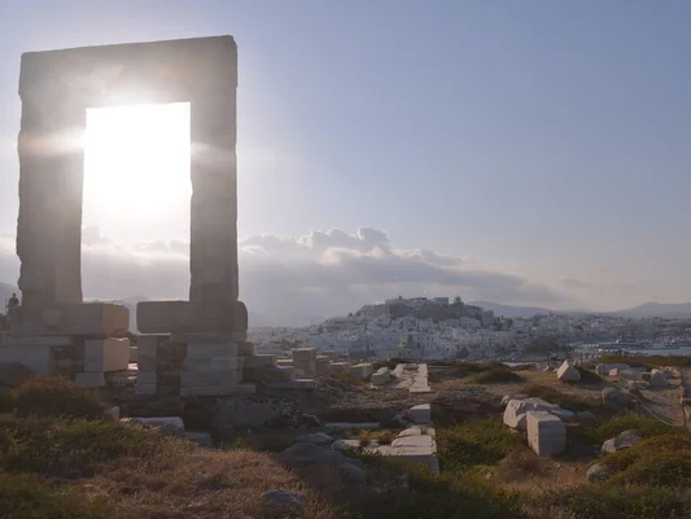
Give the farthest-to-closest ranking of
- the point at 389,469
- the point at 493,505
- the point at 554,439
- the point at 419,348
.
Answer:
1. the point at 419,348
2. the point at 554,439
3. the point at 389,469
4. the point at 493,505

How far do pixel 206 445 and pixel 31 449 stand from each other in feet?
9.73

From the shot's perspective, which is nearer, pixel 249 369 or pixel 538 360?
pixel 249 369

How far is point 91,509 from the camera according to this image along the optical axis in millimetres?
5168

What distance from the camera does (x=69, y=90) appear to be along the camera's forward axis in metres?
13.8

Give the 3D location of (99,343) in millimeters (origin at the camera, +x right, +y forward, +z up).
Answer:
(-4358, 12843, -1481)

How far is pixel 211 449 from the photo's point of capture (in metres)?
8.73

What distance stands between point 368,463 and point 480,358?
119 ft

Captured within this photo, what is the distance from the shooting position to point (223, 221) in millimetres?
12805

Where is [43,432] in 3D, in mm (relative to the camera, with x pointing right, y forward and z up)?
(-3108, 7480, -1782)

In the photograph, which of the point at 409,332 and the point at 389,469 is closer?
the point at 389,469

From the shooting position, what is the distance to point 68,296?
13.5 m

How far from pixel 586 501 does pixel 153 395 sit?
27.5ft

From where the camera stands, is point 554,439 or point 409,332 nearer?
point 554,439

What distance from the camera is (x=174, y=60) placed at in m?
13.3

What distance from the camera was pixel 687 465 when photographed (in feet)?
24.1

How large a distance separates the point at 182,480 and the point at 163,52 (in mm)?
9236

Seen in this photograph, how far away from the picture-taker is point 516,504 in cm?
615

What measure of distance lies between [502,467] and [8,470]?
577 centimetres

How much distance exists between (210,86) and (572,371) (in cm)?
1062

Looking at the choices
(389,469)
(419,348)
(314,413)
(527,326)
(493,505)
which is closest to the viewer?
(493,505)

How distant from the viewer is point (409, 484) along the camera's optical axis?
6661 mm

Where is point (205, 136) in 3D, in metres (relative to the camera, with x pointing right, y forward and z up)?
(-2.52, 13.02, 2.21)
